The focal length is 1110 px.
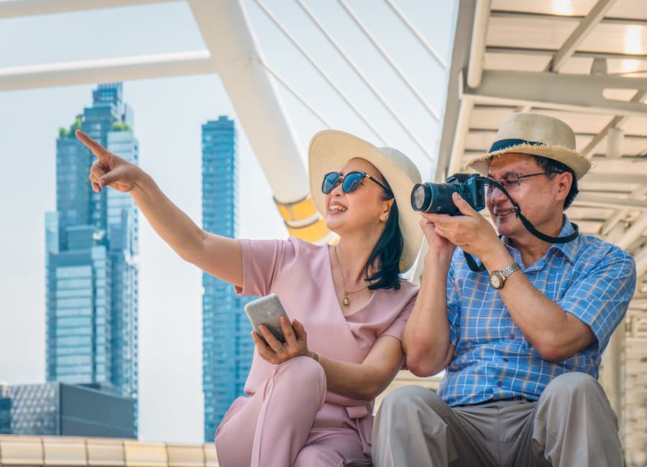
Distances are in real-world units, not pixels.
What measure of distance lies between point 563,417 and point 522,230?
0.70m

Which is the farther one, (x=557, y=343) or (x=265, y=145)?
(x=265, y=145)

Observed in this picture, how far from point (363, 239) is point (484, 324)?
0.52 meters

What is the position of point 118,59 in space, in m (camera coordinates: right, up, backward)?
(-1.96, 1.67, -10.64)

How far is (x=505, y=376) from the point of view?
120 inches

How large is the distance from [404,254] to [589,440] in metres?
1.10

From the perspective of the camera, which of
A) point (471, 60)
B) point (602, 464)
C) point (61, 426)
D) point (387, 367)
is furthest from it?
point (61, 426)

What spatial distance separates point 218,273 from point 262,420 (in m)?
0.63

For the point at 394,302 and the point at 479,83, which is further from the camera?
the point at 479,83

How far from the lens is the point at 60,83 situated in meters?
10.6

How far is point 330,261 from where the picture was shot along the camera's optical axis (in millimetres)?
3430

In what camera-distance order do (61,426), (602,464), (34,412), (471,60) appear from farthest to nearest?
1. (34,412)
2. (61,426)
3. (471,60)
4. (602,464)

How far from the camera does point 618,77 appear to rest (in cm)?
766

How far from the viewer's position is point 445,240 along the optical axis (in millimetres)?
3182

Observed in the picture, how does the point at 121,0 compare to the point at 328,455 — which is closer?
the point at 328,455

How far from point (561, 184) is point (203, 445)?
3455mm

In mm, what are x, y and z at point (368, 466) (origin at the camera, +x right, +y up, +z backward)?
(120, -624, -2965)

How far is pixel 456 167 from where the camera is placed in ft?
32.0

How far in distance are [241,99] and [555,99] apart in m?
3.07

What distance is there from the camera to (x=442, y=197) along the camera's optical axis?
3.09 metres

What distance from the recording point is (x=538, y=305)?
9.55ft

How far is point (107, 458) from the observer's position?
17.6ft

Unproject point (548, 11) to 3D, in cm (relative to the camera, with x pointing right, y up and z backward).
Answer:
(143, 142, -708)
